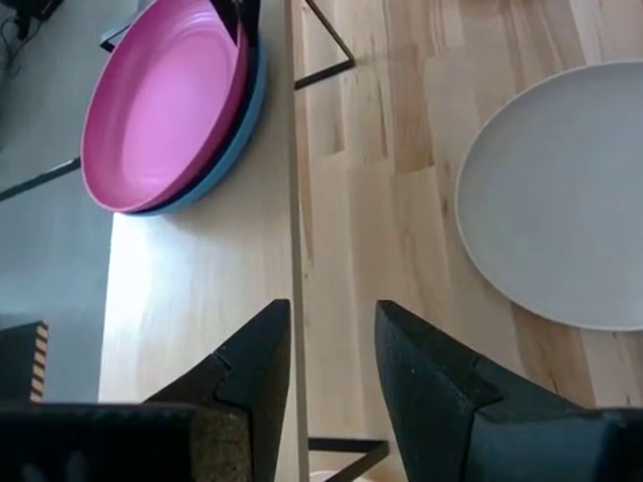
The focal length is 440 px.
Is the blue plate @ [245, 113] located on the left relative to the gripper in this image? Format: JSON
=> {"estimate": true}
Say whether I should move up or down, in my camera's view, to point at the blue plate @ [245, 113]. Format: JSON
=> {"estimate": "up"}
